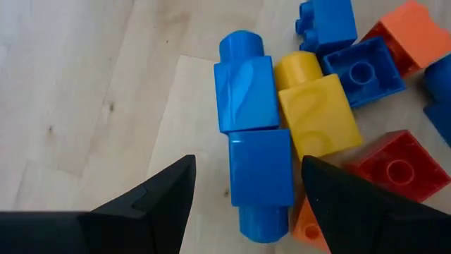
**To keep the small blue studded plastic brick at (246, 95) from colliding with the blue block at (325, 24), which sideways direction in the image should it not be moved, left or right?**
Right.

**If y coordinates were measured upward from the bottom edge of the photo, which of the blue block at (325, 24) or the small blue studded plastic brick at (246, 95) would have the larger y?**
The blue block.

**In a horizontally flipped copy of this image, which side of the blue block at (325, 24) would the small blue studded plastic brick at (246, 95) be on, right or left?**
Right.

